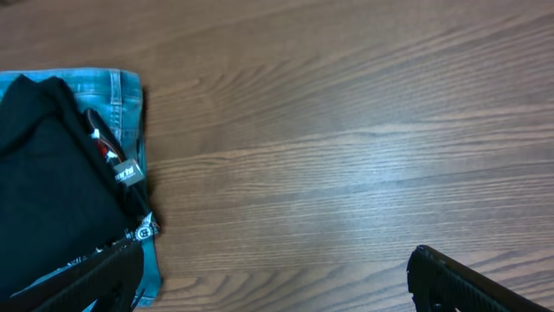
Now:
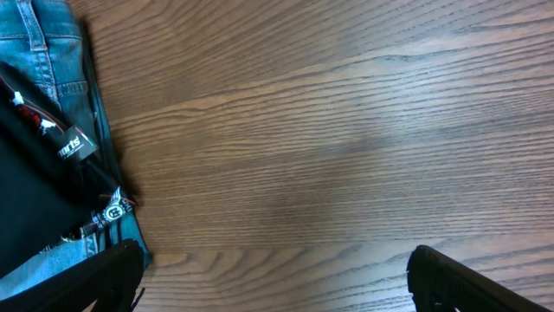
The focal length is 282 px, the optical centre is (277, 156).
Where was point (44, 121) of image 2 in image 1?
[110, 153]
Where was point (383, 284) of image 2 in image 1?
[362, 300]
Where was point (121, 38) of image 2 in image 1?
[171, 104]
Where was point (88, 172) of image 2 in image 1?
[131, 196]
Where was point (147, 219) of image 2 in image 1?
[165, 246]
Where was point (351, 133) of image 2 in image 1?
[338, 181]
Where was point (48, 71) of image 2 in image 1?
[119, 119]
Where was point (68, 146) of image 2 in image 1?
[123, 172]
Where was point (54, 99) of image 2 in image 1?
[118, 138]
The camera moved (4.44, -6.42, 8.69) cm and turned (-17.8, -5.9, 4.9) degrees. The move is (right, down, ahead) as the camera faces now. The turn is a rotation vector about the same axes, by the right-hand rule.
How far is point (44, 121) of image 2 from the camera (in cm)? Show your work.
Match in image 1: (110, 153)
Lens distortion: small
With the camera's turn undone = (110, 153) rotated by (17.8, 5.9, -4.9) degrees = (138, 78)
Disparity in x = 138 - 44 = 94 px
Pixels from centre = 138 - 277 = -139 px
Depth = (focal length * move right - pixels from centre * move ahead) / disparity = (282 * 4.44 - (-139) * 8.69) / 94 = (1252.08 - (-1207.91)) / 94 = 2459.99 / 94 = 26.2 cm
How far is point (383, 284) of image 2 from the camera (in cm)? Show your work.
Match in image 1: (362, 300)
Lens distortion: small
With the camera's turn undone = (362, 300) rotated by (17.8, 5.9, -4.9) degrees = (393, 197)
Disparity in y = 197 - 284 = -87 px
Pixels from centre = 197 - 156 = 41 px
Depth = (focal length * move down - pixels from centre * move ahead) / disparity = (282 * (-6.42) - 41 * 8.69) / (-87) = (-1810.44 - 356.29) / (-87) = -2166.73 / (-87) = 24.9 cm
